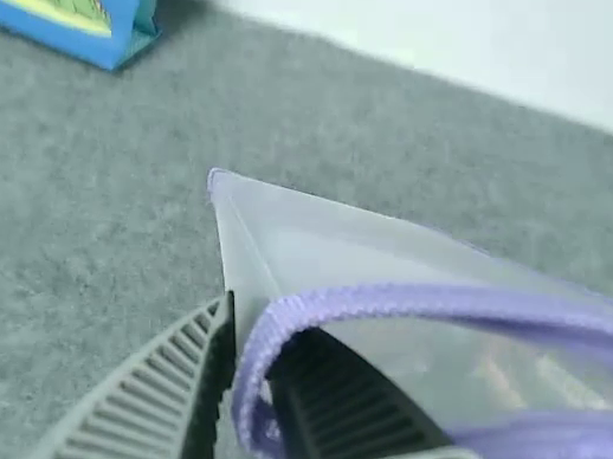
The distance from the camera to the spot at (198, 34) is 19.0 inches.
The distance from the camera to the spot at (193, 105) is 16.5 inches.
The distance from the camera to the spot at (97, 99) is 15.8 inches.
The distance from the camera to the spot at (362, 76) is 19.3 inches.
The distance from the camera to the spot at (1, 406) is 9.8 inches.
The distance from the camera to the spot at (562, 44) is 18.6 inches.
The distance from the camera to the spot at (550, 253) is 15.5 inches.
